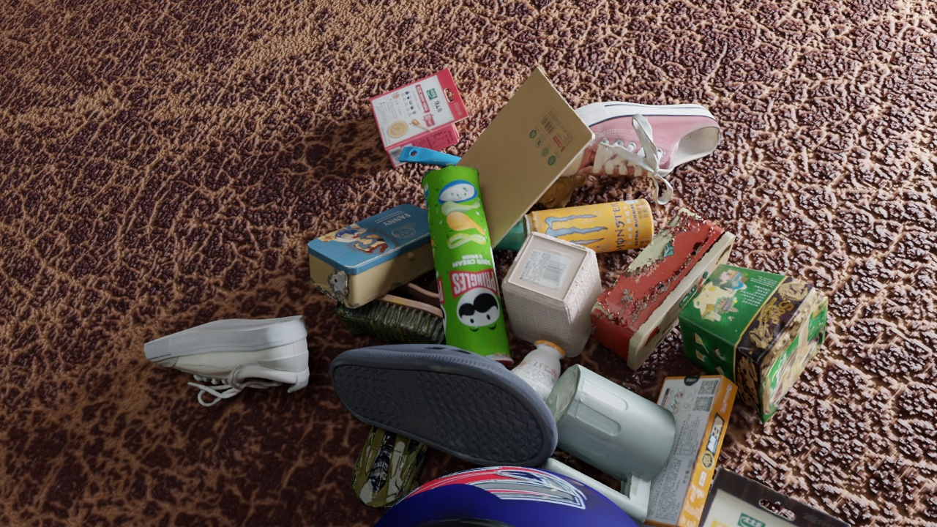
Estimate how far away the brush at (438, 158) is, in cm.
88.5
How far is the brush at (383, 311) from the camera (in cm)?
79.8
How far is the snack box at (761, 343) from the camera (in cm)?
67.7
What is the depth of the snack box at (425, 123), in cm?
96.8
